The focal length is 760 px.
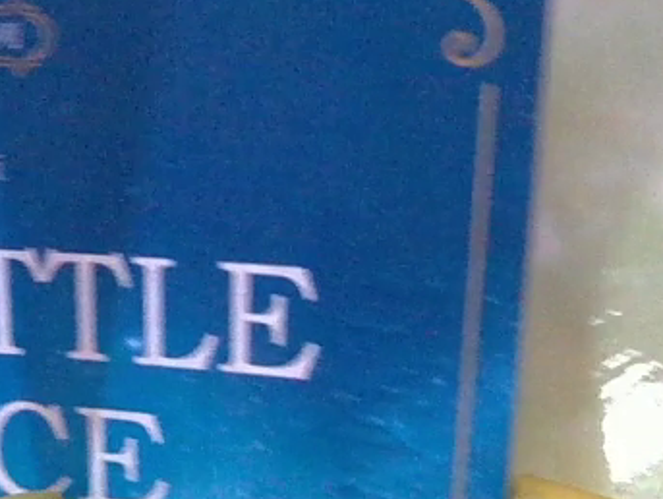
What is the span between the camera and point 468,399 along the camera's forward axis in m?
0.085

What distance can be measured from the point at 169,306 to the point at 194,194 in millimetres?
13

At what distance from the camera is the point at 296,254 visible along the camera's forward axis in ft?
0.271

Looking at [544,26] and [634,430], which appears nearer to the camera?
[544,26]

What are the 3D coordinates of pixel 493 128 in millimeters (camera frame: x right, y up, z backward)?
(17, 13, -79)

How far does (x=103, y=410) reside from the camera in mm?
87

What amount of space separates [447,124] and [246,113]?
21mm

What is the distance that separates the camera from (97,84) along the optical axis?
0.261ft

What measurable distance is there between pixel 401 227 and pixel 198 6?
32mm

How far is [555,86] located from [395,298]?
34 mm

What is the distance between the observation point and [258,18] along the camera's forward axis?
78mm

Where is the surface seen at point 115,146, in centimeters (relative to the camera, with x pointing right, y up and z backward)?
(-2.4, 1.1, -8.1)

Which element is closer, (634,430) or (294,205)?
(294,205)

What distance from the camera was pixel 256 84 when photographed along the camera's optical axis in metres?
0.079

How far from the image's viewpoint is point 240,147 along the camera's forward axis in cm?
8.0

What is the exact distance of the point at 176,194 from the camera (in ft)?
0.268

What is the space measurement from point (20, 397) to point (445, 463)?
1.97 inches

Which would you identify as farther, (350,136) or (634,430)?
(634,430)

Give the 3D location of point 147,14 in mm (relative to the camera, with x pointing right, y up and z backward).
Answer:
(-20, 25, -78)

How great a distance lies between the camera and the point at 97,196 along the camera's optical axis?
8.2cm
